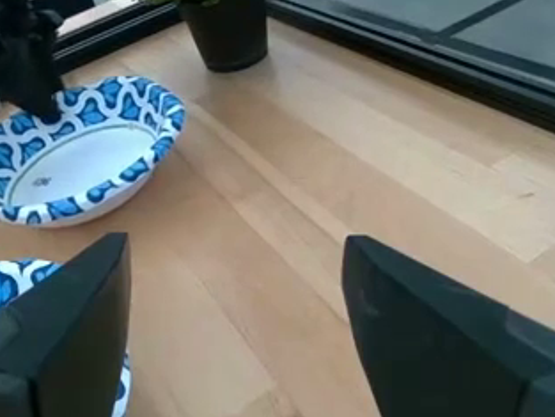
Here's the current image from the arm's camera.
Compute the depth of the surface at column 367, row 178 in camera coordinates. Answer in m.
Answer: 0.391
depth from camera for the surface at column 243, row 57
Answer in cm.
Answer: 54.5
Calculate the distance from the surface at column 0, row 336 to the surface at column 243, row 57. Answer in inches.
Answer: 20.0
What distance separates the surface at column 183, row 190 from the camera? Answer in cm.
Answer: 41.7
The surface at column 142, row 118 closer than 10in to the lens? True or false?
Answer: False.
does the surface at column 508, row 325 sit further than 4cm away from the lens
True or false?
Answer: True.
